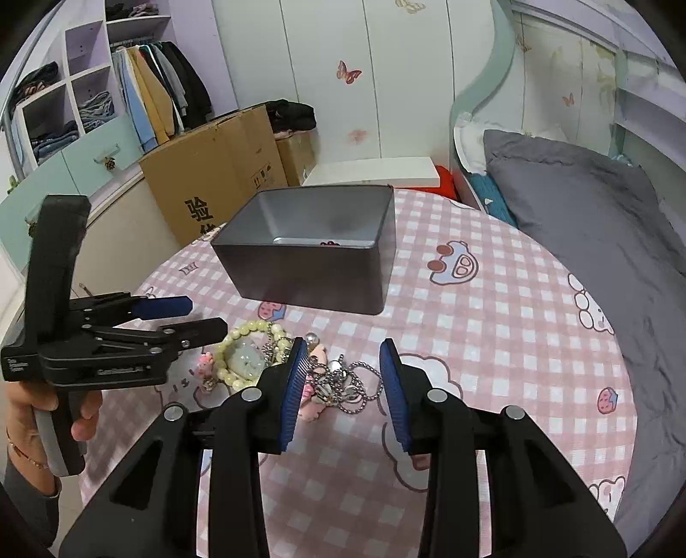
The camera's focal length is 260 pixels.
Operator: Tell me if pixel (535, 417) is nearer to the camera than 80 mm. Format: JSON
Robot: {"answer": false}
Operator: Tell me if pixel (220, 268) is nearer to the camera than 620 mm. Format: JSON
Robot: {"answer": true}
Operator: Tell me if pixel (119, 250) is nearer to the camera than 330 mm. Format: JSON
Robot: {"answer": false}
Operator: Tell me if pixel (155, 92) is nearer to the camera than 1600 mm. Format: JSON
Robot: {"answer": true}
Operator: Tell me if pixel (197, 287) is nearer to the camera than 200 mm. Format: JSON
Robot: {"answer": false}
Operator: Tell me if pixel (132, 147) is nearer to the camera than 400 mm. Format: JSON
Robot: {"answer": false}
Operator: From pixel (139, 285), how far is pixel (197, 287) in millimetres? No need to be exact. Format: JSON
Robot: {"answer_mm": 810}
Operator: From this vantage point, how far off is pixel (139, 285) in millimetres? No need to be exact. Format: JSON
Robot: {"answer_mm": 798}
